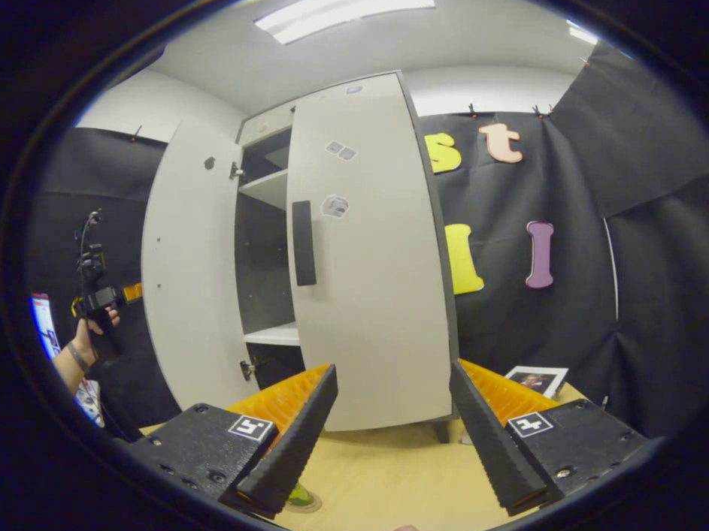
### Depth to the spot at [462, 228], please.
[A] 14 in
[B] 9 in
[C] 21 in
[D] 33 in
D

### Along the viewing direction, how far away is the spot at [541, 194]?
[A] 7 in
[B] 15 in
[C] 28 in
[D] 4 in
C

### Say the depth of the spot at [321, 211].
[A] 8 in
[B] 17 in
[C] 72 in
[D] 35 in
B

### Depth of the spot at [291, 396] from the viewer?
[A] 12 in
[B] 4 in
[C] 7 in
B

### Guess how far the spot at [571, 345] is from the lens.
[A] 27 in
[B] 13 in
[C] 54 in
A

### How much is the distance from the spot at [358, 366] to the spot at [462, 228]?
[A] 57 in
[B] 28 in
B

### Range to the spot at [392, 411]?
[A] 7 in
[B] 14 in
B

### Checking: how far is the spot at [358, 366] from my camera right now?
[A] 15 in
[B] 3 in
[C] 1 in
[D] 7 in
A

